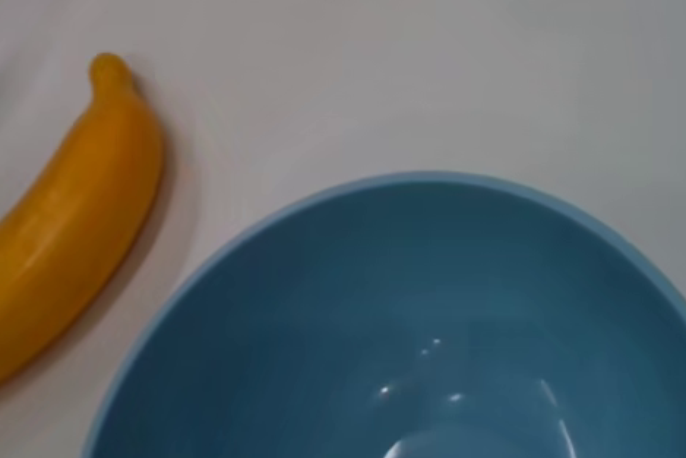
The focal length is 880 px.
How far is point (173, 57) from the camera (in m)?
0.359
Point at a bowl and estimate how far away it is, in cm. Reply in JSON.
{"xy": [436, 341], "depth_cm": 25.4}
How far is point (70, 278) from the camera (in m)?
0.299
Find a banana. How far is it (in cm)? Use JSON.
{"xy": [56, 224], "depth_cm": 29.9}
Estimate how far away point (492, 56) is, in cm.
31.3
